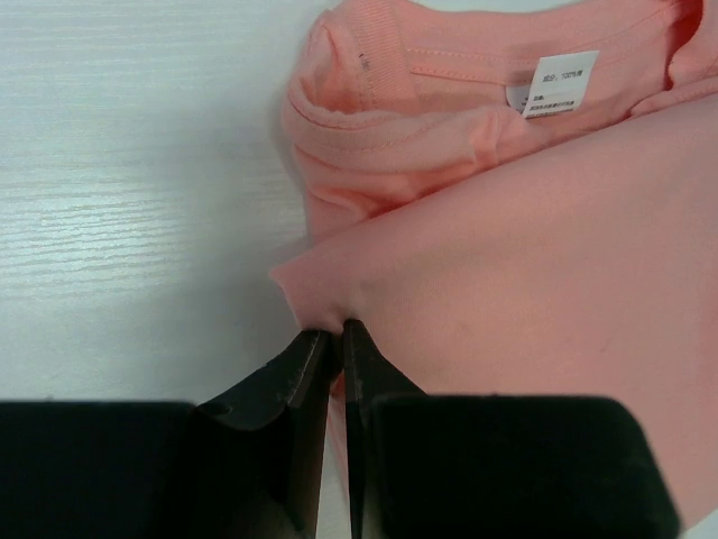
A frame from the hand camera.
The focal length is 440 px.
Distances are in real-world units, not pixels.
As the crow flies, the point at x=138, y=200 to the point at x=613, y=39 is 20 cm.
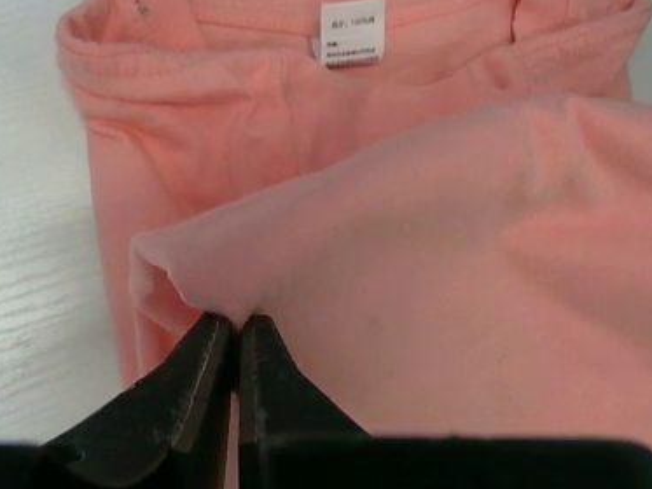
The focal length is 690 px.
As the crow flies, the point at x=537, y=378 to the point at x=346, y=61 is 13 cm.
